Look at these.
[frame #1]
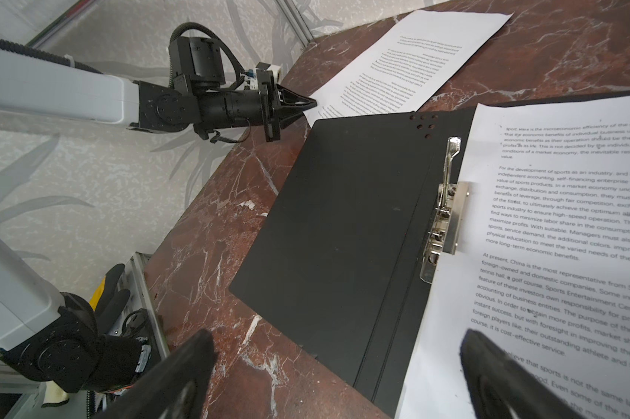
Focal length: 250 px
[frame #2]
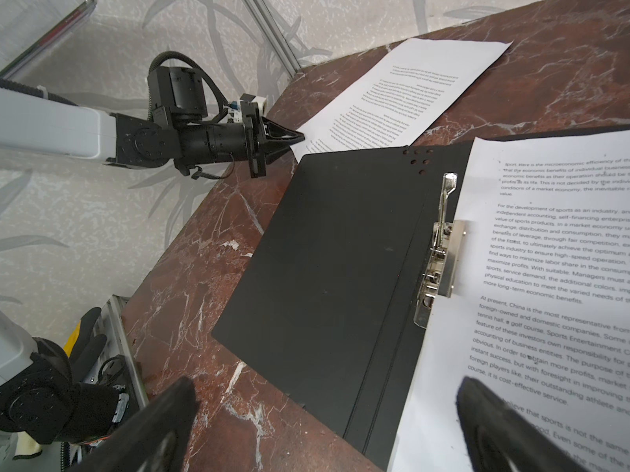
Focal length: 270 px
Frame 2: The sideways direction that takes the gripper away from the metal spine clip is left.
